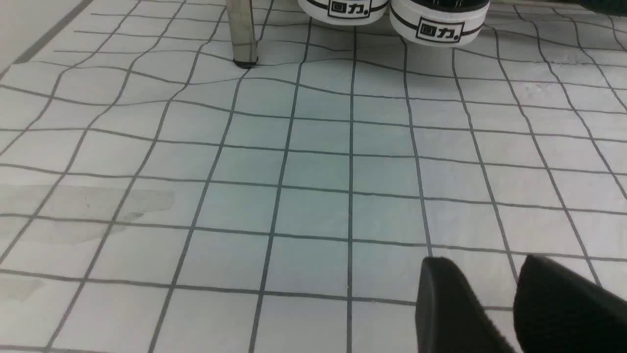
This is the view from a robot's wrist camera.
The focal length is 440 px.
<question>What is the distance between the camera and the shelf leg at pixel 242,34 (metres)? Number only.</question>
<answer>0.389</answer>
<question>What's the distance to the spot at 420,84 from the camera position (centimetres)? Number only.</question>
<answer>40.1</answer>
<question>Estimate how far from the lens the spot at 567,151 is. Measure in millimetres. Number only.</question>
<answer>342</answer>
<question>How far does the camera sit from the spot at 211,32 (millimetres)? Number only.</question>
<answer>452</answer>
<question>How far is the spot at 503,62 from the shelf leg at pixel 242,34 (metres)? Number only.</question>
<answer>0.253</answer>
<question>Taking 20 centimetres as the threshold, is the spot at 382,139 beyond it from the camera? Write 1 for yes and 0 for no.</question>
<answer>1</answer>
